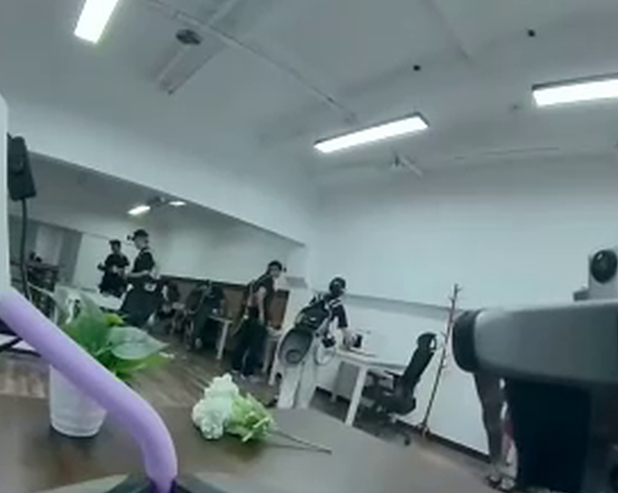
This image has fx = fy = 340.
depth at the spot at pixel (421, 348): 3558 mm
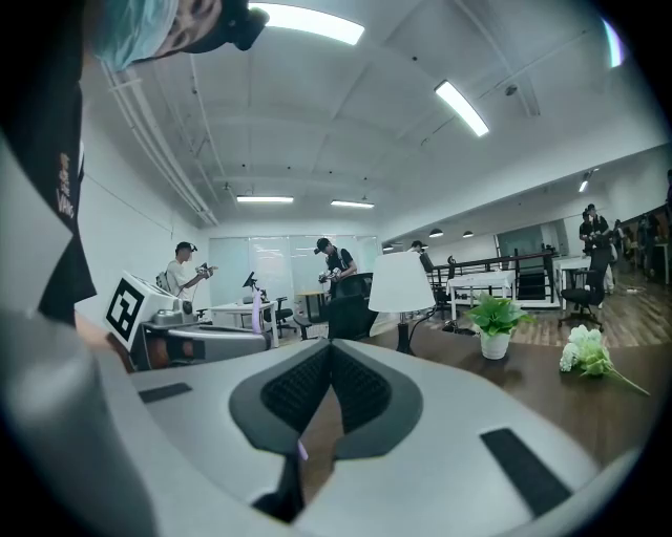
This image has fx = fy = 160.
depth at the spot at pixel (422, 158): 3193 mm
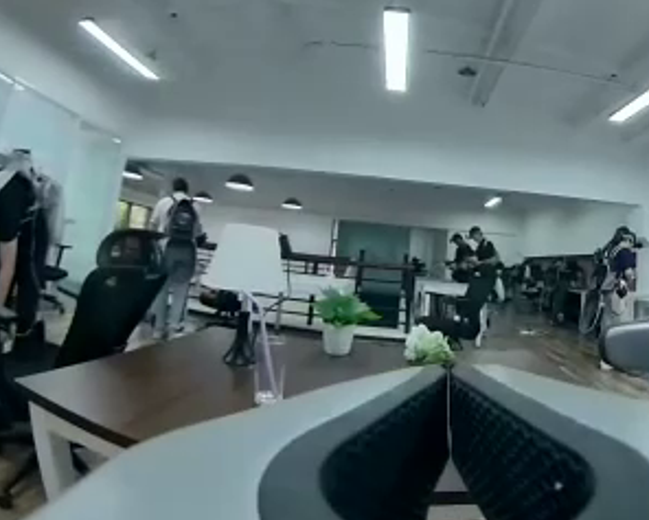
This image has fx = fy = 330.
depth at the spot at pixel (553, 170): 3707 mm
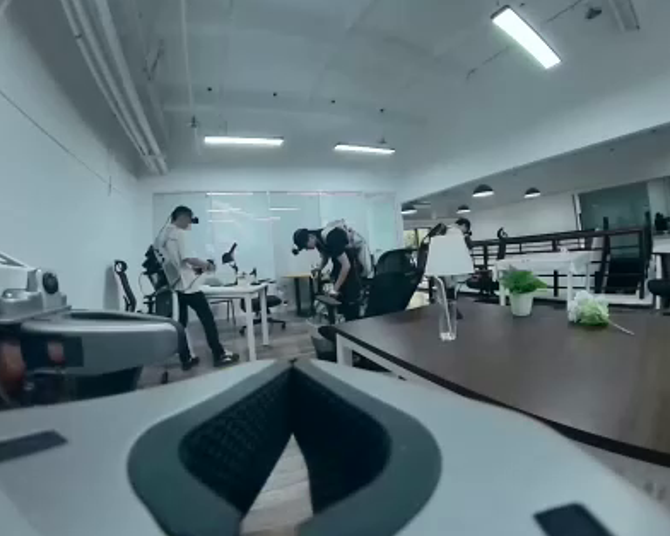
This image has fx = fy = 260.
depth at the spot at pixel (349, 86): 3676 mm
